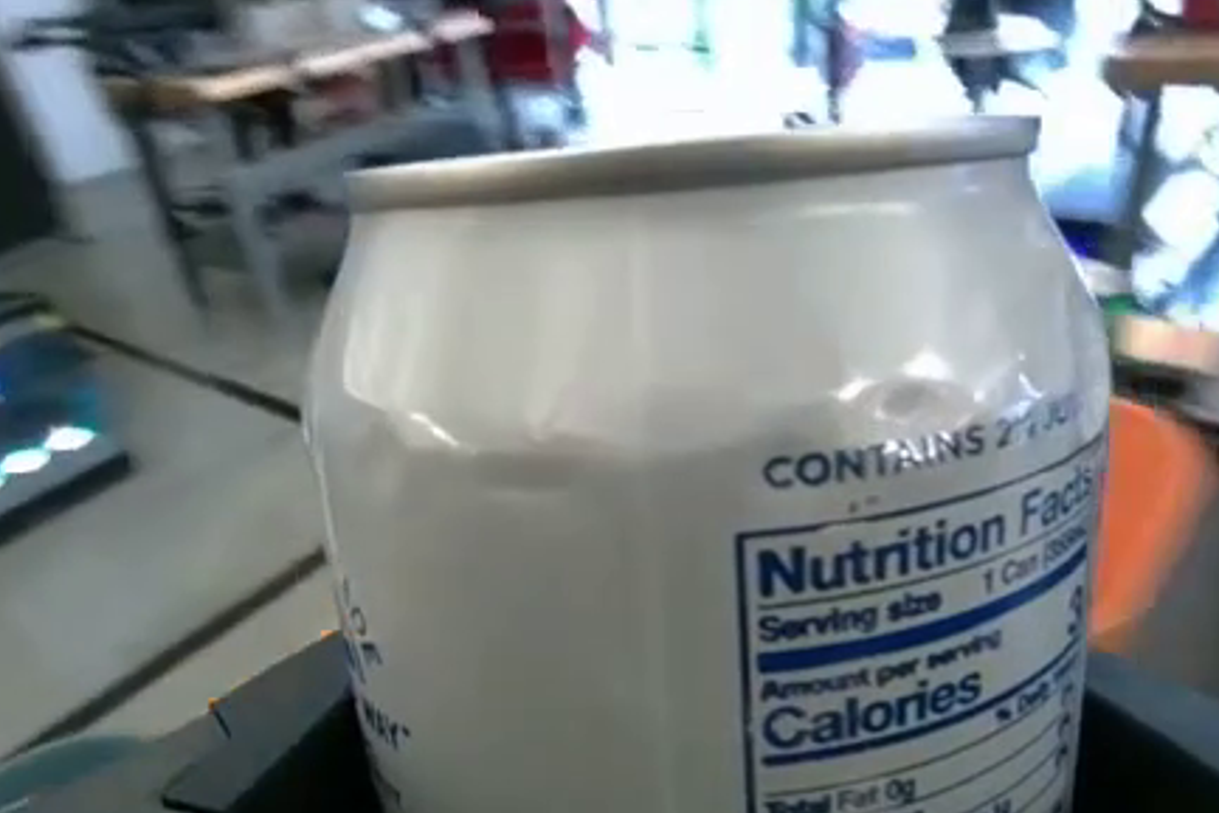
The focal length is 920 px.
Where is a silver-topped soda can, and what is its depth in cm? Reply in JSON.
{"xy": [710, 372], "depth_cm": 5.6}
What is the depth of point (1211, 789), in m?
0.067
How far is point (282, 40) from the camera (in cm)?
280.3
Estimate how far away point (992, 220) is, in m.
0.062
